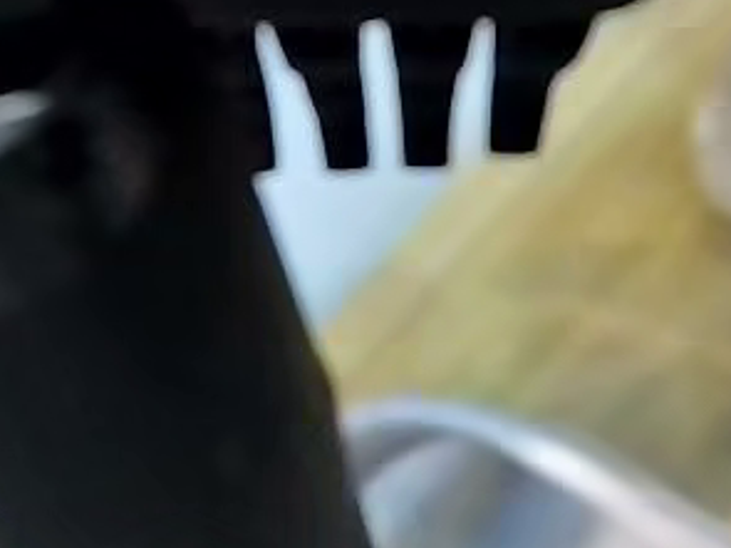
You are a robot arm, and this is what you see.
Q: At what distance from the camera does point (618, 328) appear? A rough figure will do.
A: about 22 cm
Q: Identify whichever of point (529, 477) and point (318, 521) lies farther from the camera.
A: point (529, 477)
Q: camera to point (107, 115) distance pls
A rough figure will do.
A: about 5 cm
